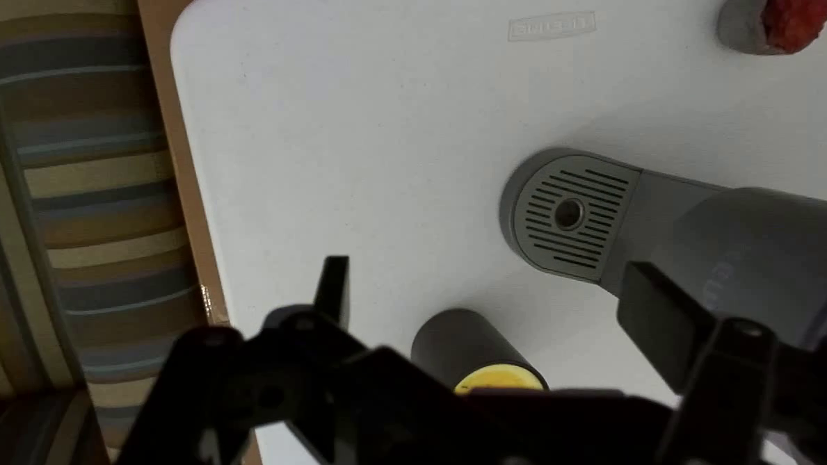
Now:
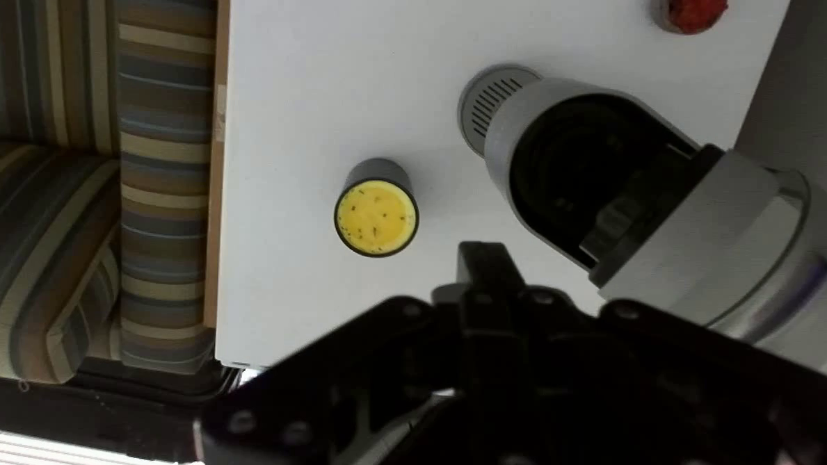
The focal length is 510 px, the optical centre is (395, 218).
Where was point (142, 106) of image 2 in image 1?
[108, 345]
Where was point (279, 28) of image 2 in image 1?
[272, 199]
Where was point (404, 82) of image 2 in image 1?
[450, 212]
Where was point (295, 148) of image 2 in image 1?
hidden
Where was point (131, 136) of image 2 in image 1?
[101, 386]
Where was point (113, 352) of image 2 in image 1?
out of view
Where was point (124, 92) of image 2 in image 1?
[76, 335]
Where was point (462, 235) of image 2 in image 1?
[568, 366]
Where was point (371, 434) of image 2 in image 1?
on the gripper
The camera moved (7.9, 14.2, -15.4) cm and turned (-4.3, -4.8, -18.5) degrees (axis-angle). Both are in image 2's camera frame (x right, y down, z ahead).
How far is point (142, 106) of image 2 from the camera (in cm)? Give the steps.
Match in image 1: (108, 345)
Lens distortion: small
Corrected for the turn = (108, 345) rotated by (4.3, 4.8, 18.5) degrees = (146, 216)
Parallax in y = 216 - 106 = 110 px
Pixels from centre = 216 - 218 = -2 px
Depth = (focal length * move down - pixels from centre * move ahead) / parallax = (510 * 14.2 - (-2) * (-15.4)) / 110 = (7242 - 30.8) / 110 = 7211.2 / 110 = 65.6 cm
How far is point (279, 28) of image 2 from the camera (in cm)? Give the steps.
Match in image 1: (272, 199)
Lens distortion: small
Corrected for the turn = (272, 199) rotated by (4.3, 4.8, 18.5) degrees = (333, 131)
Parallax in y = 131 - 28 = 103 px
Pixels from centre = 131 - 218 = -87 px
Depth = (focal length * move down - pixels from centre * move ahead) / parallax = (510 * 14.2 - (-87) * (-15.4)) / 103 = (7242 - 1339.8) / 103 = 5902.2 / 103 = 57.3 cm
